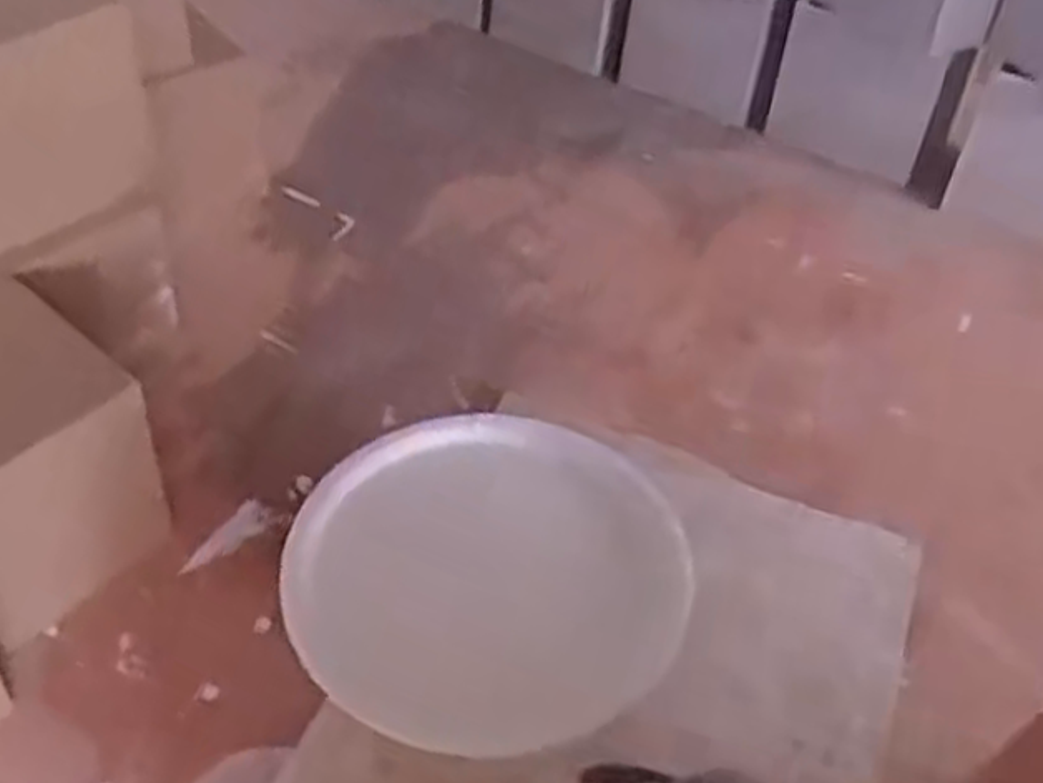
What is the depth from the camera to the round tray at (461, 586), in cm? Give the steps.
Edges: (278, 586), (694, 586)
Physical size parallel to the image plane ≈ 18.4 cm
Apparent size = 694 - 278 = 416 px
Focal length ≈ 1130 px
Distance = focal length * physical size / apparent size = 1130 * 18.4 / 416 = 50.0 cm
